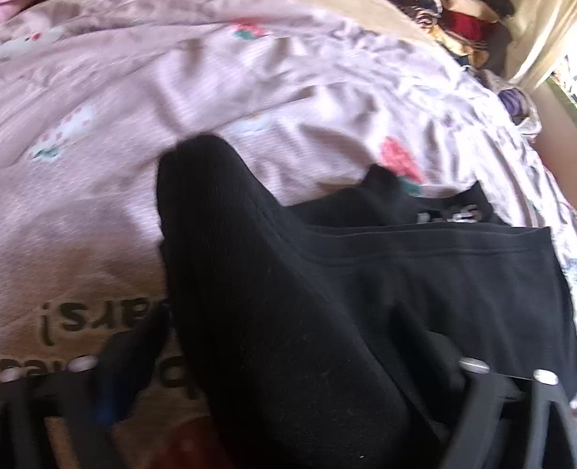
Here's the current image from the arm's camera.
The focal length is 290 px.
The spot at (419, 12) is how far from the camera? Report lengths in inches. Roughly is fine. roughly 39 inches
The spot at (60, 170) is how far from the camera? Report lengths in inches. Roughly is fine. roughly 6 inches
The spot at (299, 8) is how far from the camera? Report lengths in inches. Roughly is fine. roughly 13 inches
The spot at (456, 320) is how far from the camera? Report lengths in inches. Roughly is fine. roughly 6 inches
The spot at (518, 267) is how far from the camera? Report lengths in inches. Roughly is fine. roughly 9 inches
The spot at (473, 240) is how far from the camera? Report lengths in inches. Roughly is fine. roughly 8 inches
